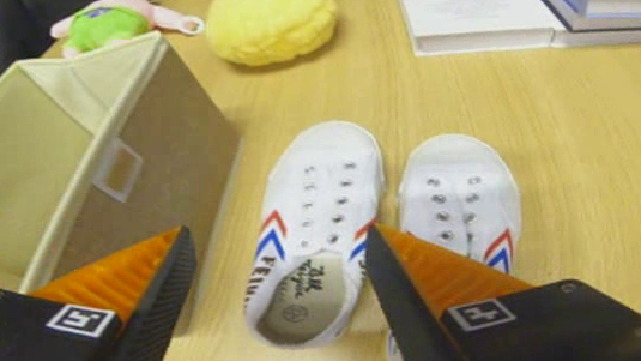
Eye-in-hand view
Where along the depth axis is the point at x=242, y=360, counting from the camera?
[a] 20.2 in
[b] 4.5 in
[c] 42.9 in
[d] 9.5 in
d
I'd like to know how much farther the point at x=139, y=47 is than the point at x=119, y=355 from where the camera is.
[a] 5.9 in
[b] 10.5 in
a
Farther one, the point at x=494, y=162 or the point at x=328, y=83?
[a] the point at x=328, y=83
[b] the point at x=494, y=162
a
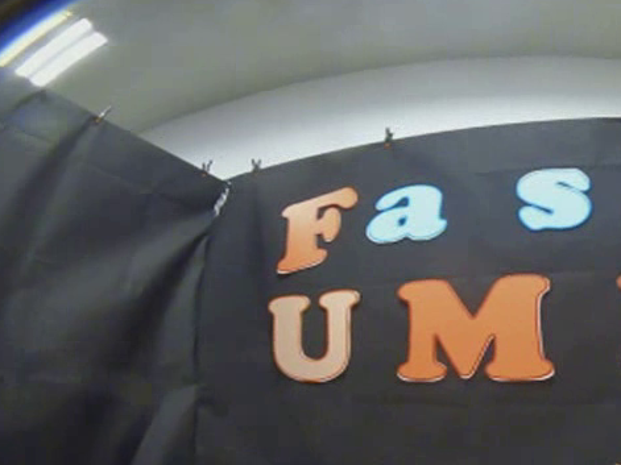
Where along the depth axis is the point at x=450, y=15, counting from the camera?
[a] 113.4 in
[b] 75.1 in
b
I'd like to know how much farther the point at x=207, y=154 is than the point at x=379, y=419 from where the camera is.
[a] 59.8 in
[b] 14.5 in
[c] 23.3 in
[d] 37.3 in
a
Farther one, the point at x=325, y=82 or the point at x=441, y=167?
[a] the point at x=441, y=167
[b] the point at x=325, y=82
b
